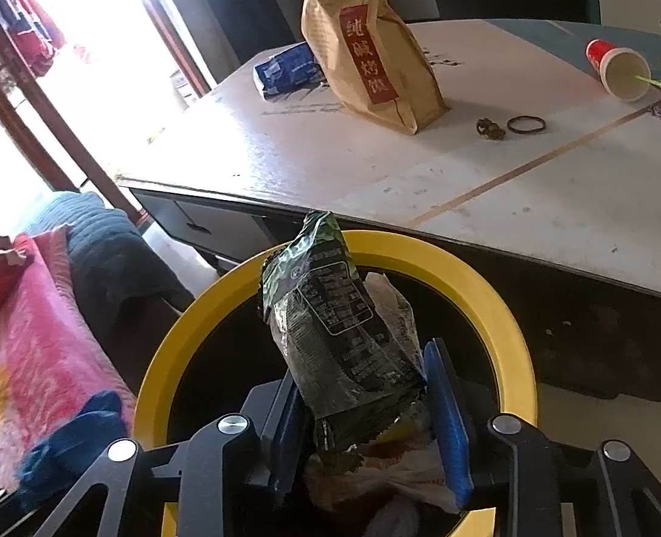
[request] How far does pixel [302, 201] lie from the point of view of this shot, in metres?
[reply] 0.487 m
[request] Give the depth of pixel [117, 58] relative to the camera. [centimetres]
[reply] 192.2 cm
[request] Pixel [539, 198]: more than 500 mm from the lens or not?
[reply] no
